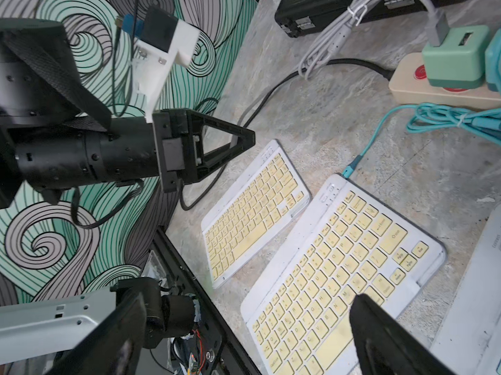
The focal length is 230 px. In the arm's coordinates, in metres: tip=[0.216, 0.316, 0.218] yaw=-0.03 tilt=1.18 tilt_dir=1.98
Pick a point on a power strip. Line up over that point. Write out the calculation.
Power strip: at (410, 87)
Where the gripper would land: (407, 316)
Offset right in the picture ≈ 0.075 m
Offset up in the picture ≈ 0.207 m
Picture right, in the arm's axes = (cos(yaw), sin(yaw)) = (cos(-0.03), sin(-0.03)) = (1.000, -0.030)
Picture up, in the arm's axes = (-sin(yaw), cos(yaw)) = (0.030, 1.000)
Move = offset right × picture right + offset up × picture up = 0.075 × (1.000, -0.030) + 0.207 × (0.030, 1.000) = (0.081, 0.205) m
Target = tip + move = (0.216, 0.316) + (0.081, 0.205) = (0.297, 0.521) m
Distance to move = √(0.081² + 0.205²) = 0.220 m
Lined up already (within 0.02 m)? 0.220 ≥ 0.02, so no
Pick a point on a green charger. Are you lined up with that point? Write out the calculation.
Green charger: at (454, 63)
Where the gripper would land: (407, 316)
Offset right in the picture ≈ 0.110 m
Offset up in the picture ≈ 0.176 m
Picture right, in the arm's axes = (cos(yaw), sin(yaw)) = (cos(-0.03), sin(-0.03)) = (1.000, -0.030)
Picture up, in the arm's axes = (-sin(yaw), cos(yaw)) = (0.030, 1.000)
Move = offset right × picture right + offset up × picture up = 0.110 × (1.000, -0.030) + 0.176 × (0.030, 1.000) = (0.115, 0.173) m
Target = tip + move = (0.216, 0.316) + (0.115, 0.173) = (0.331, 0.489) m
Distance to move = √(0.115² + 0.173²) = 0.208 m
Lined up (within 0.02 m)? 0.208 ≥ 0.02, so no
